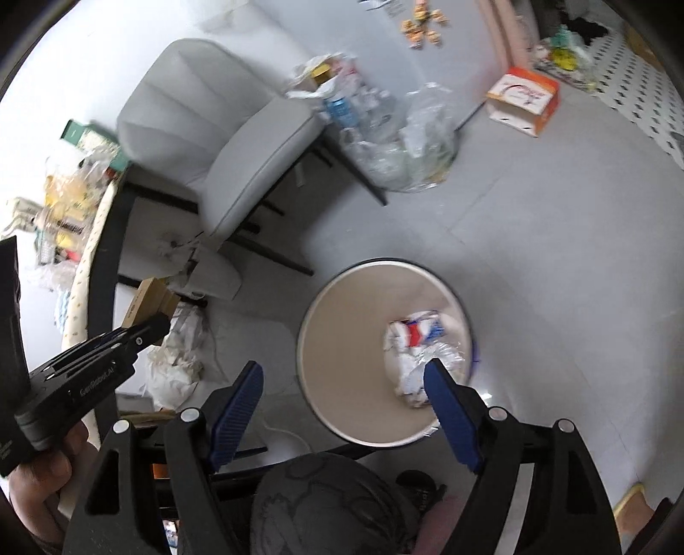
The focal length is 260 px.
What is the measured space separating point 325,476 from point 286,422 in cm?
73.5

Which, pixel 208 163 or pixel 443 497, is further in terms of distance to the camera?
pixel 208 163

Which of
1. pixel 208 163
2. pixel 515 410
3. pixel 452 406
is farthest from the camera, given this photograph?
pixel 208 163

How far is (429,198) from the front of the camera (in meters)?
0.771

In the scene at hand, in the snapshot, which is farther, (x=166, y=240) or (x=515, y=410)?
(x=166, y=240)

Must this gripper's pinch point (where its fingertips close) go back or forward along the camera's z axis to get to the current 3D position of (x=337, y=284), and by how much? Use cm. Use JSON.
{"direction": "forward", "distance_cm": 24.0}

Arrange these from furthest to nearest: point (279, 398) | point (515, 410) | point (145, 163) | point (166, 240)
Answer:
point (166, 240) > point (279, 398) > point (145, 163) > point (515, 410)

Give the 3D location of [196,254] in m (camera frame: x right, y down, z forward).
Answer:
(-0.632, -0.169, 1.011)

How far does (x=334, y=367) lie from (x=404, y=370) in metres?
0.170

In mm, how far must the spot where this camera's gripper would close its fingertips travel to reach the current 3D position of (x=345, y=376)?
320

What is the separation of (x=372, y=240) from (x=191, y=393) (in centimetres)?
132.8

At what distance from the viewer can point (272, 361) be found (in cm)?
99.6

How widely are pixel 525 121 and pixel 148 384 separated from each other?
92.99 inches

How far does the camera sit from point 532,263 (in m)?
0.561

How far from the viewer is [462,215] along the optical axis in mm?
700

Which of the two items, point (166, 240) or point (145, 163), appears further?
point (166, 240)

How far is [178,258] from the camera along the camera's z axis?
1098 mm

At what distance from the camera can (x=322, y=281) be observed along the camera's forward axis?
937mm

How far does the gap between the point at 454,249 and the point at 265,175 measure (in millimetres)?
543

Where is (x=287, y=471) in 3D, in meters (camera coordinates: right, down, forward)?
(-0.064, 0.210, 0.252)

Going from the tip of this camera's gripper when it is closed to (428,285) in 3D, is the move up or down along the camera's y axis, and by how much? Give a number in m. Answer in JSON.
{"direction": "up", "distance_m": 0.046}

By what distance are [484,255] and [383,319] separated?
0.373 metres

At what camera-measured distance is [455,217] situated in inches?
28.05

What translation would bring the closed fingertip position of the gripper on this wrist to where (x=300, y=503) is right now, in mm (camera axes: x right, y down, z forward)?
(-44, 183, 78)

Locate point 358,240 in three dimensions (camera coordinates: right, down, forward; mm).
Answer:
(54, -178, 889)

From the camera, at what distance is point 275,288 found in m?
1.070

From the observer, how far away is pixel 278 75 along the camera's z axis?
0.770 m
